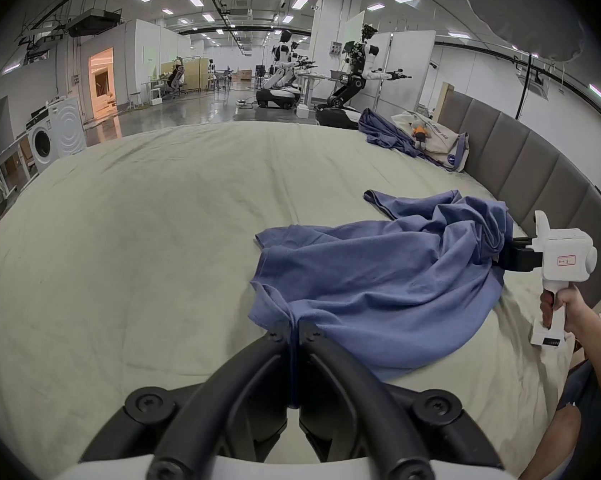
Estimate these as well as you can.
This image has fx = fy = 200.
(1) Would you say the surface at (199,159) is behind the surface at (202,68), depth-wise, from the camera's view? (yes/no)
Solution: No.
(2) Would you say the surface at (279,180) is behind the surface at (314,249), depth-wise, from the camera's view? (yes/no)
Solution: Yes.
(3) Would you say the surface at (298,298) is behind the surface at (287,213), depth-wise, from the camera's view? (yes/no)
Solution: No.
